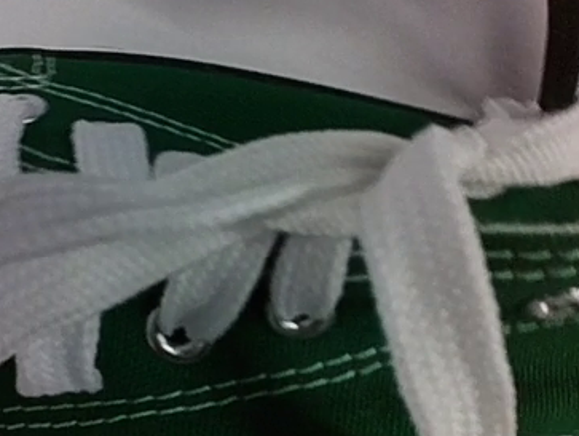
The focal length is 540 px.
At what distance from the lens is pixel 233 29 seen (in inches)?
5.66

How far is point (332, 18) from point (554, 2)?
63 mm

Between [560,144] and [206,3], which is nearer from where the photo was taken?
[560,144]

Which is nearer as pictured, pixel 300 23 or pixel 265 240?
pixel 265 240

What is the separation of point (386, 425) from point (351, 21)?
115mm

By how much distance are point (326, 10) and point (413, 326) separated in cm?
11.2

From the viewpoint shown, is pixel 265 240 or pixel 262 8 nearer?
pixel 265 240

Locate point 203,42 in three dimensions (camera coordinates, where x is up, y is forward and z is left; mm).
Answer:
(48, 141, 23)

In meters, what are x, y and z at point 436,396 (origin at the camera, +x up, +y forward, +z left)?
(-0.022, 0.065, -0.019)

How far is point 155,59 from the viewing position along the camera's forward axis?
0.449 ft

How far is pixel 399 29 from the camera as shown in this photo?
15.3cm

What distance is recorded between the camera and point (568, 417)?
0.08 meters

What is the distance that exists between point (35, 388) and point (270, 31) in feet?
0.36

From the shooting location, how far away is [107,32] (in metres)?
0.14

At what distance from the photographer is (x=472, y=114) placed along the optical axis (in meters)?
0.15

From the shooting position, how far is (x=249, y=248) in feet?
0.27

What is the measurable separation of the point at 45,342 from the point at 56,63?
0.268ft

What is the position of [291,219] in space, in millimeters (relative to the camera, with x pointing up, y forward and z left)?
(0, 82, 0)

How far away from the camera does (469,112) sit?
147 millimetres

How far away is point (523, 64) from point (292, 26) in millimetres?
74

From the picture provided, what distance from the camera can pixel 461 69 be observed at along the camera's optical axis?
0.15 m
